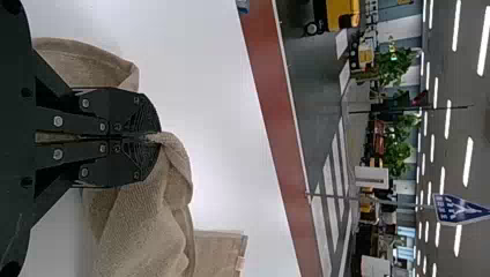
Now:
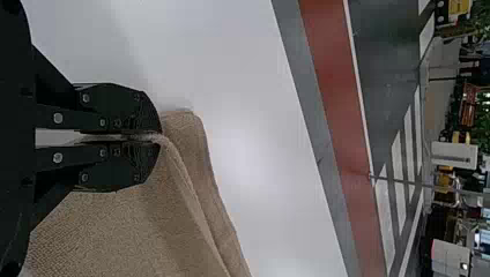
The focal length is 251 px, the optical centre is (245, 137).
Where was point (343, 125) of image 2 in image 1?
[282, 144]
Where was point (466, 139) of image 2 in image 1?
[379, 164]
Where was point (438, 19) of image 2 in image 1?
[352, 64]
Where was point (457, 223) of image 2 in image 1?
[379, 240]
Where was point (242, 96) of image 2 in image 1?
[214, 56]
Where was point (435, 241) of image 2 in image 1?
[363, 257]
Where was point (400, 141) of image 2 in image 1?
[329, 165]
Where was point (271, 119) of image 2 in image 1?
[233, 81]
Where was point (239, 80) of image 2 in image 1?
[212, 44]
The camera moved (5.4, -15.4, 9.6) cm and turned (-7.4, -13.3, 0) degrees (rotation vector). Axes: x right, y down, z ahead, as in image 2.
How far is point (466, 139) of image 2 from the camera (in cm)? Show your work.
In image 1: (379, 164)
Lens distortion: small
Without the rotation = (379, 164) rotated by (7.4, 13.3, 0) degrees = (465, 133)
Parallax in y = 133 − 139 = -6 px, too small to triangulate
Depth by eye ≈ 807.9 cm
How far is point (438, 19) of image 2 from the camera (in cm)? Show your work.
In image 1: (352, 64)
Lens distortion: small
Without the rotation = (352, 64) rotated by (7.4, 13.3, 0) degrees = (439, 13)
Parallax in y = 13 − 19 = -6 px, too small to triangulate
Depth by eye ≈ 683.8 cm
